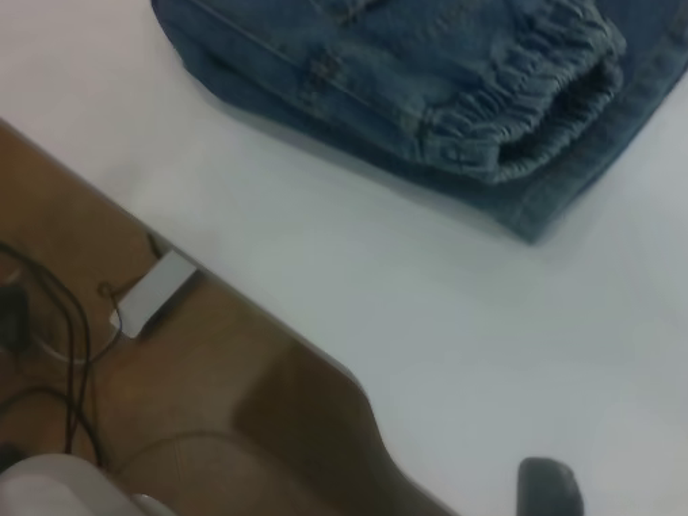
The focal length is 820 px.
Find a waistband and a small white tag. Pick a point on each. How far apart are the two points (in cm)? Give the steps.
Waistband: at (542, 96), depth ≈ 40.5 cm
Small white tag: at (157, 294), depth ≈ 131.5 cm
Difference in the image plane ≈ 49.3 cm
Depth difference = 131.5 − 40.5 = 91.0 cm
Straight-line distance = √(difference in the image plane² + depth difference²) = √(49.3² + 91.0²) = 103.5 cm
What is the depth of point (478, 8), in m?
0.454
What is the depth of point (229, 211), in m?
0.457
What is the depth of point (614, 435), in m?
0.392
